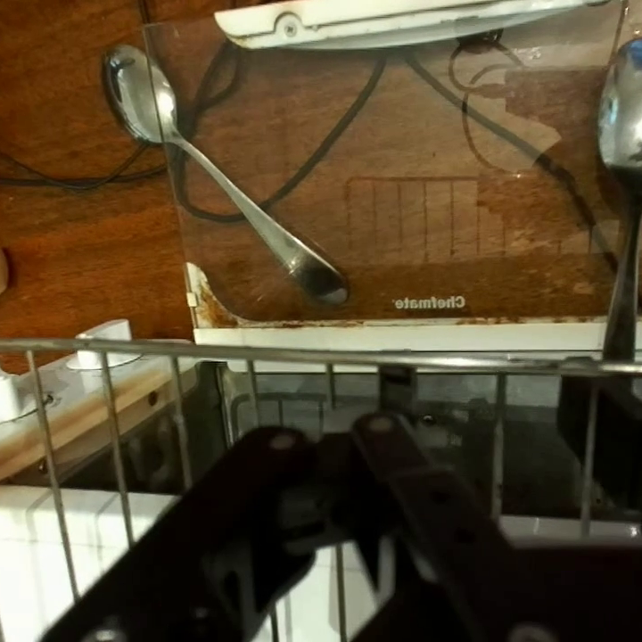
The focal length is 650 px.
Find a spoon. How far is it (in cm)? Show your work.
Location: (136, 87)
Edge pixels: (105, 56), (322, 302)
Span in the image = sqrt((322 - 105)**2 + (302 - 56)**2) = 328 px
Real span ~ 19.1 cm
Depth = focal length * real span / span in the image = 650 * 19.1 / 328 = 37.9 cm
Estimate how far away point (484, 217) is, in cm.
35.1
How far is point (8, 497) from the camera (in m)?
0.223
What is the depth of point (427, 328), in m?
0.344
